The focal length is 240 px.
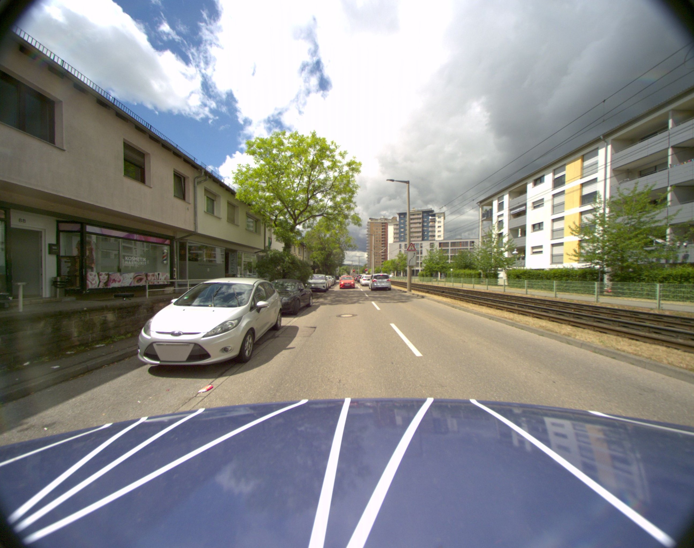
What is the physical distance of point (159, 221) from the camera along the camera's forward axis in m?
9.80

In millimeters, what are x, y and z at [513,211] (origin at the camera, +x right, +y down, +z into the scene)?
(22971, -9042, 33925)

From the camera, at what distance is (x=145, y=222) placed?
9122 millimetres

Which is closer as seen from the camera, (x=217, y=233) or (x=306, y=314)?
(x=306, y=314)

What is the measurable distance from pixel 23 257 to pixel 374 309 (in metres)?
11.7

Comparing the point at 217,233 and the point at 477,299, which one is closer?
the point at 217,233

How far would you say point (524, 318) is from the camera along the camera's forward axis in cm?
929

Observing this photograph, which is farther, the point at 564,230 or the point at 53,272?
the point at 564,230

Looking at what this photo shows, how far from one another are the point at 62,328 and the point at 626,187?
3263 centimetres

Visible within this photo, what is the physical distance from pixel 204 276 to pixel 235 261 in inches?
168

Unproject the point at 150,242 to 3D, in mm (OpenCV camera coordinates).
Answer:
(-8222, -1425, 10150)

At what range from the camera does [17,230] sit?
6.54m

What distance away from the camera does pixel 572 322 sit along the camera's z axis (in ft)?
28.1

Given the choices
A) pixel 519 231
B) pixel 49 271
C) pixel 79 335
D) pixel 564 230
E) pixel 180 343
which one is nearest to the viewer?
pixel 180 343

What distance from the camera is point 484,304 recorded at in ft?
41.1

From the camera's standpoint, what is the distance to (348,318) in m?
9.44

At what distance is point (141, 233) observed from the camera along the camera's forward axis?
9.52 metres

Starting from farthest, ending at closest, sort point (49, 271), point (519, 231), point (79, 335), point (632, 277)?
point (519, 231), point (632, 277), point (49, 271), point (79, 335)

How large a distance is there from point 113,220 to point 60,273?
251 centimetres

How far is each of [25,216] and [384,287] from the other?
780 inches

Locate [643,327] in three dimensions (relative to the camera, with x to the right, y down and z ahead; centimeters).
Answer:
(930, 160, 769)

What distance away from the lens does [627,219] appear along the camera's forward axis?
16.3 m

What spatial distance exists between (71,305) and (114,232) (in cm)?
267
